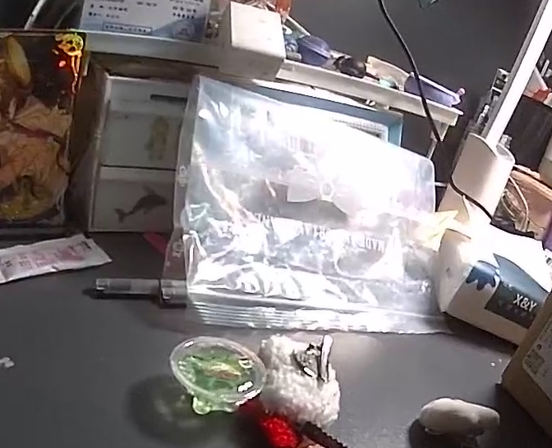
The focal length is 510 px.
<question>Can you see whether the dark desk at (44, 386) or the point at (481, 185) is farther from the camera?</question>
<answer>The point at (481, 185) is the farther one.</answer>
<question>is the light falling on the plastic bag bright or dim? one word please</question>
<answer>bright</answer>
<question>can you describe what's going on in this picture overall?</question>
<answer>it's a cluttered dark desk with a big clear plastic bag standing near the middle, catching a lot of light. in front of it are a small clear and green dish-like item, a fluffy white thing with something red beside it, and a smooth pale lump off to the right. boxes, drawers and a shelf full of odds and ends fill the background.</answer>
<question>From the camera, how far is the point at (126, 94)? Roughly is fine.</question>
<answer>It's 0.35 m away.</answer>
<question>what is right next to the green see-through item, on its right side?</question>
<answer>a fluffy white object</answer>
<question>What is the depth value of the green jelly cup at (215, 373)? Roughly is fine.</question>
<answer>I'd estimate 0.24 m.</answer>
